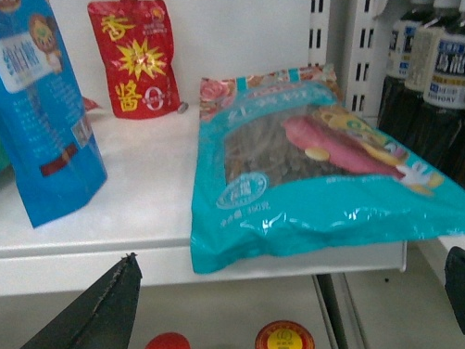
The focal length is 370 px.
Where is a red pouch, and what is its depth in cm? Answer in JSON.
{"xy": [132, 50], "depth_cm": 48.7}
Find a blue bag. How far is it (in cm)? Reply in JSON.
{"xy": [31, 85], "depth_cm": 27.7}
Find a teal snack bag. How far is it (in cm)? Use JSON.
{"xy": [322, 171], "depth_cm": 28.4}
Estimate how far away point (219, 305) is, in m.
0.64
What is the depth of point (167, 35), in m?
0.49
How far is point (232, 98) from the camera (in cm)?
51.2
